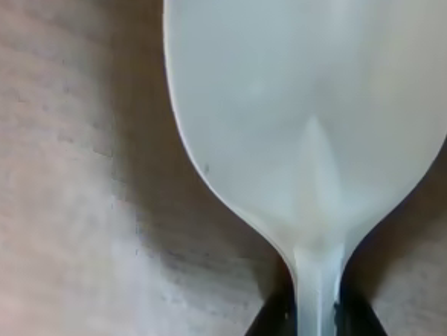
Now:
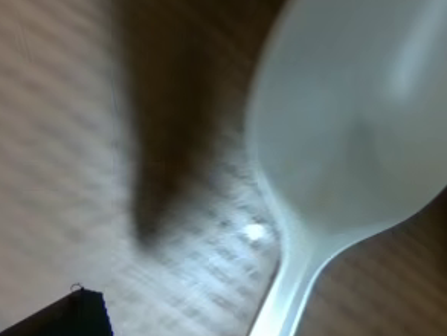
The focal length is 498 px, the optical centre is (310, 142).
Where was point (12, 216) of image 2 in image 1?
out of view
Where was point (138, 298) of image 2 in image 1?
out of view
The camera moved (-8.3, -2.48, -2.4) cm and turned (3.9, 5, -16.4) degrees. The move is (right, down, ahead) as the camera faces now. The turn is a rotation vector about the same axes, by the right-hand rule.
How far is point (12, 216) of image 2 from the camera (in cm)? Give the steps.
Same point in image 1: out of view, so can't triangulate
Estimated depth ~ 10.5 cm
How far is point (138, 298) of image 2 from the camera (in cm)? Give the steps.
Same point in image 1: out of view, so can't triangulate
Estimated depth ~ 11.2 cm
